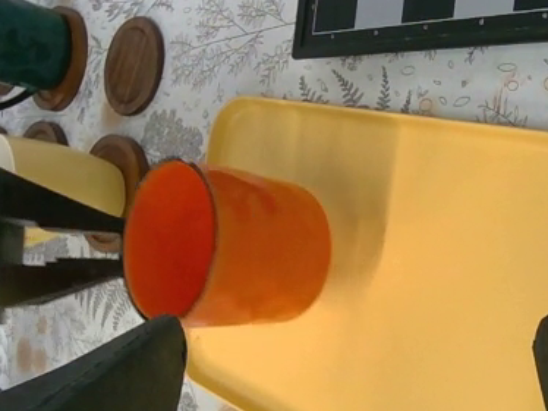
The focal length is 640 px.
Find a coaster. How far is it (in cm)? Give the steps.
Position in the image: (135, 53)
Edge pixels: (134, 18), (134, 115)
Span in pixels = 115 - 18 = 97 px
True span ≈ 9.0 cm
Depth = focal length × true span / span in pixels = 640 × 9.0 / 97 = 59.4 cm
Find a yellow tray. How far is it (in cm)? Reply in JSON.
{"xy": [394, 380], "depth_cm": 38.4}
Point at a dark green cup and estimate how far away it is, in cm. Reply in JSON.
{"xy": [9, 43], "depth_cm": 59.3}
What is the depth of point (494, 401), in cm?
34.3
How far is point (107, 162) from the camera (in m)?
0.584
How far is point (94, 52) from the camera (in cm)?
62.9
